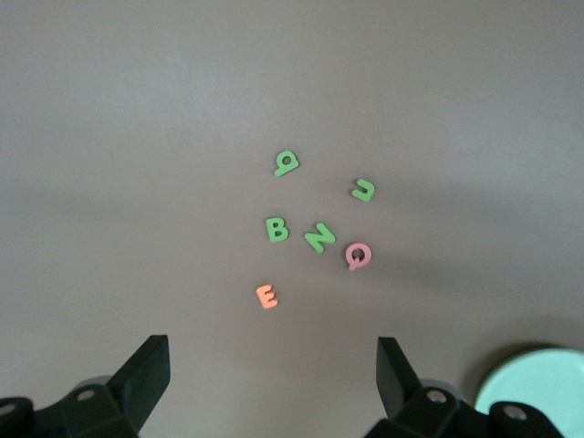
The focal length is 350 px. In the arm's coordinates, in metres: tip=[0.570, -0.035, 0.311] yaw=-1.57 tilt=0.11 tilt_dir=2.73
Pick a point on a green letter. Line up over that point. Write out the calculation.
Green letter: at (313, 237)
Going straight down, the gripper lands at: (297, 226)
Gap right in the picture ≈ 0.021 m
Gap up in the picture ≈ -0.014 m
Picture right, in the arm's axes = (cos(yaw), sin(yaw)) = (cos(-1.57), sin(-1.57)) = (0.001, -1.000)
Picture up, in the arm's axes = (-sin(yaw), cos(yaw)) = (1.000, 0.001)
Move = gap right · picture right + gap up · picture up = 0.021 · (0.001, -1.000) + (-0.014) · (1.000, 0.001) = (-0.014, -0.021) m
Target = tip + move = (0.570, -0.035) + (-0.014, -0.021) = (0.556, -0.056) m
Distance to move = √((-0.014)² + (-0.021)²) = 0.025 m
Lined up before the move (within 0.02 m)? 0.025 ≥ 0.02, so no
